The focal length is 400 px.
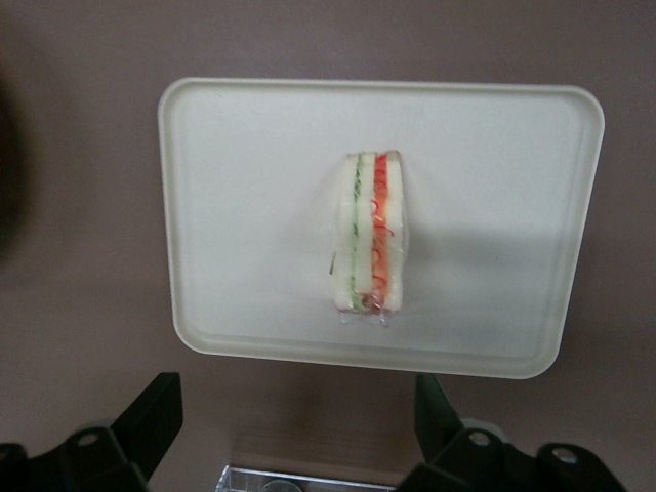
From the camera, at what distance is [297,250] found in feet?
1.259

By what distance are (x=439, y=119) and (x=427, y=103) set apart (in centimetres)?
1.7

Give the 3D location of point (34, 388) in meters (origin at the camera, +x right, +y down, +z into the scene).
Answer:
(-0.345, 0.160, 0.460)

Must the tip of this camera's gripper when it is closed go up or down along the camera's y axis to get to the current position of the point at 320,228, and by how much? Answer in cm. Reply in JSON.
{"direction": "up", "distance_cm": 7.4}

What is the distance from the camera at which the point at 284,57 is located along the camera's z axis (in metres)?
0.342

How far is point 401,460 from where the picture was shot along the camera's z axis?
1.425 feet

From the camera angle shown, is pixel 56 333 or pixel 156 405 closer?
pixel 156 405

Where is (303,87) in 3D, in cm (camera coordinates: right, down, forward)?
(-2.3, -14.3, 34.5)

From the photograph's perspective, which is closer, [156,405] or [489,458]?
[489,458]

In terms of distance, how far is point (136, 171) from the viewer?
38.1cm

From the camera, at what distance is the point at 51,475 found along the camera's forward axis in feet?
0.318

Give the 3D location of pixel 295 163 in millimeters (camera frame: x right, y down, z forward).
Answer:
(-32, -80, 363)

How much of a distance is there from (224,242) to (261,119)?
12.2cm

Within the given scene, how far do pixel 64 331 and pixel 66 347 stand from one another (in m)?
0.020

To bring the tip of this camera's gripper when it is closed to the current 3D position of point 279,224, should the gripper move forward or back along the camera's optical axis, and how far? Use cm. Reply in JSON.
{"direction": "forward", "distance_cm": 21.6}

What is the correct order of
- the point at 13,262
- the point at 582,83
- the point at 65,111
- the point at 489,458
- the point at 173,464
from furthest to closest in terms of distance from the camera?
the point at 173,464
the point at 13,262
the point at 65,111
the point at 582,83
the point at 489,458

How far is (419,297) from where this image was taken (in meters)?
0.383

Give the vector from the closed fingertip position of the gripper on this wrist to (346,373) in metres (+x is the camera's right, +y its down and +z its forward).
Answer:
(0.029, 0.075, 0.251)

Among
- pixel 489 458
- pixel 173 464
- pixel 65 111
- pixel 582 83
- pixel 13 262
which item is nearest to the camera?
pixel 489 458

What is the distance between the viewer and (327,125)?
0.352 metres

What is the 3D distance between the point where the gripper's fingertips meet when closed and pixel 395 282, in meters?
0.139

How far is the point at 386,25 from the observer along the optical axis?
0.327 m

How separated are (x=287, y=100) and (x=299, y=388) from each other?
0.290 metres

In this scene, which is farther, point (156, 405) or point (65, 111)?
point (65, 111)

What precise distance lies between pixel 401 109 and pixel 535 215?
0.152 metres

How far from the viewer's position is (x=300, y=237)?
380 mm
